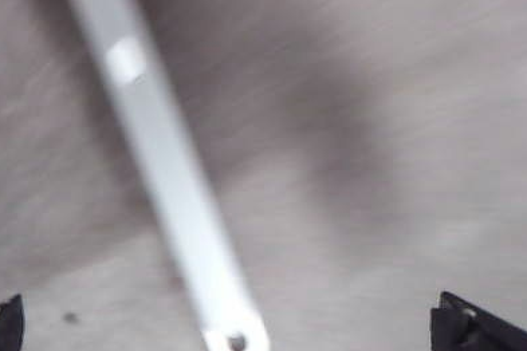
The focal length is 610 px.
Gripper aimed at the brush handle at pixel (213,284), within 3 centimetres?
no
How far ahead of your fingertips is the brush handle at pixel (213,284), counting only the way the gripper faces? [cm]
9.9 centimetres
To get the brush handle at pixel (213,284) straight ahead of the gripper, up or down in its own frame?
down
